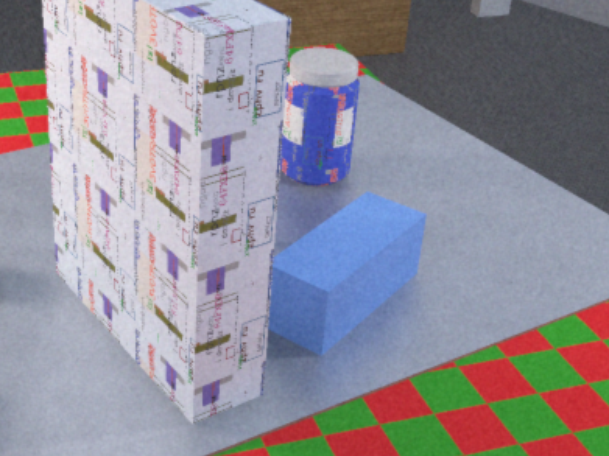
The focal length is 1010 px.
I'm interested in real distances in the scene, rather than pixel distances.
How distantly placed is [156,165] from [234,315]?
107 mm

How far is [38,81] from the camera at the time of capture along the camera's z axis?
1108 mm

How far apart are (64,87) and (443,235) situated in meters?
0.364

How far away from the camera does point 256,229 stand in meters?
0.612

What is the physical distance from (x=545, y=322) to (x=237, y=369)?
0.853 ft

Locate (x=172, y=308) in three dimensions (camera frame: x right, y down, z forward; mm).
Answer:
(-84, 51, 639)

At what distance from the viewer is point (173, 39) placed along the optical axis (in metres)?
0.547

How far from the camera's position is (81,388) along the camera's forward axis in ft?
2.233

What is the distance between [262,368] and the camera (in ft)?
2.224

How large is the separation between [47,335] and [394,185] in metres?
0.375

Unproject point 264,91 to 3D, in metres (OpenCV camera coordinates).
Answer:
(-0.023, -0.076, 0.564)

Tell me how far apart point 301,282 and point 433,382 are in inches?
4.53

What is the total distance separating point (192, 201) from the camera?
58.0 centimetres

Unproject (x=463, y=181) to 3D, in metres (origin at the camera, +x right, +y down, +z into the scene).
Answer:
(0.149, -0.044, 0.976)

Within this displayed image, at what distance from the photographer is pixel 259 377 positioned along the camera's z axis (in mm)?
680

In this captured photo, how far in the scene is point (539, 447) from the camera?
2.228ft

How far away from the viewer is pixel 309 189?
3.085ft
